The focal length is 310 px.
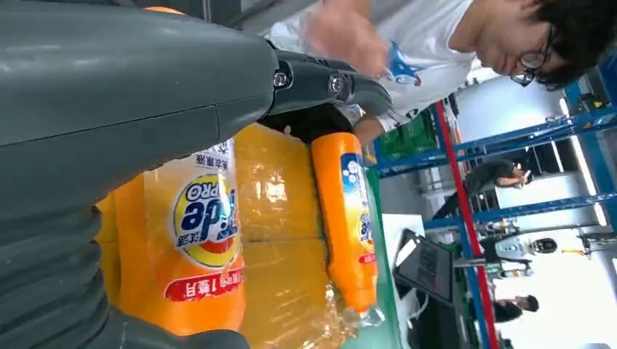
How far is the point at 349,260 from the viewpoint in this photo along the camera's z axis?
41.8 centimetres

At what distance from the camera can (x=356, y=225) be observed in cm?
42.7

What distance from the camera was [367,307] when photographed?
42.9cm

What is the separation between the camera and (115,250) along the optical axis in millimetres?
199

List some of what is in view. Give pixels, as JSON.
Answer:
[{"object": "labelled bottle", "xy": [189, 248]}]
